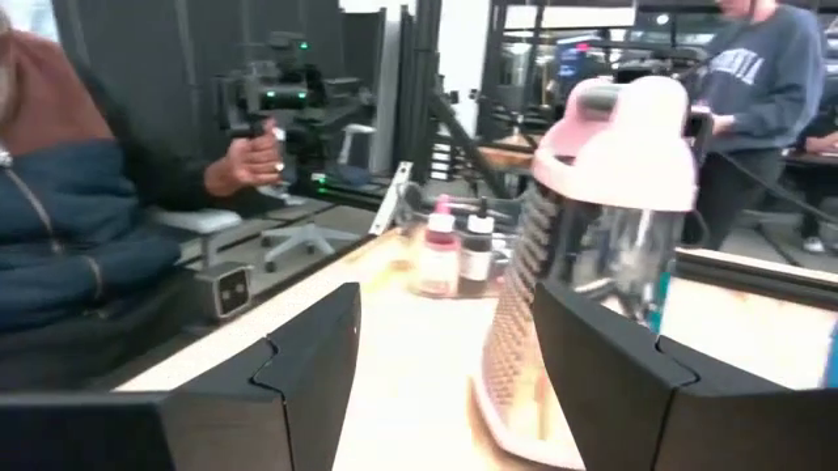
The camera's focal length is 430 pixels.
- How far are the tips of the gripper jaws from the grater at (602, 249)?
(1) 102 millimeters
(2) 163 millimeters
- 2
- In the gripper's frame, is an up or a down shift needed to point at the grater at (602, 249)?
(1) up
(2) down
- 2
